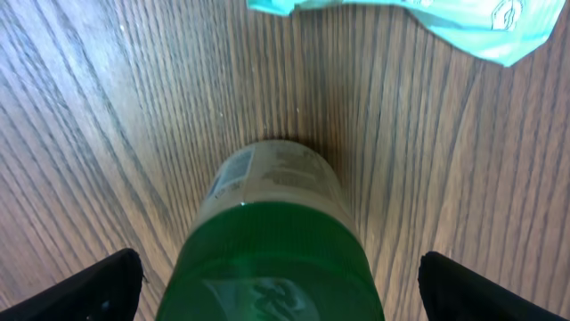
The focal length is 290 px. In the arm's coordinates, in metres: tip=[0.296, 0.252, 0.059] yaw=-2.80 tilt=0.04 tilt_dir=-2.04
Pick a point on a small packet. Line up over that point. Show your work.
Small packet: at (497, 29)
Going straight down, the gripper lands at: (279, 175)
Gap right in the picture ≈ 0.095 m
Gap up in the picture ≈ 0.073 m
Picture right, in the arm's axes = (cos(yaw), sin(yaw)) = (cos(-2.80), sin(-2.80)) = (-0.942, -0.335)
Picture up, in the arm's axes = (-sin(yaw), cos(yaw)) = (0.335, -0.942)
Move = gap right * picture right + gap up * picture up = 0.095 * (-0.942, -0.335) + 0.073 * (0.335, -0.942) = (-0.065, -0.101) m
Target = tip + move = (0.296, 0.252) + (-0.065, -0.101) = (0.231, 0.151) m
Length of the move = sqrt((-0.065)^2 + (-0.101)^2) = 0.120 m
Lined up to begin with (within 0.02 m)? 0.120 >= 0.02, so no
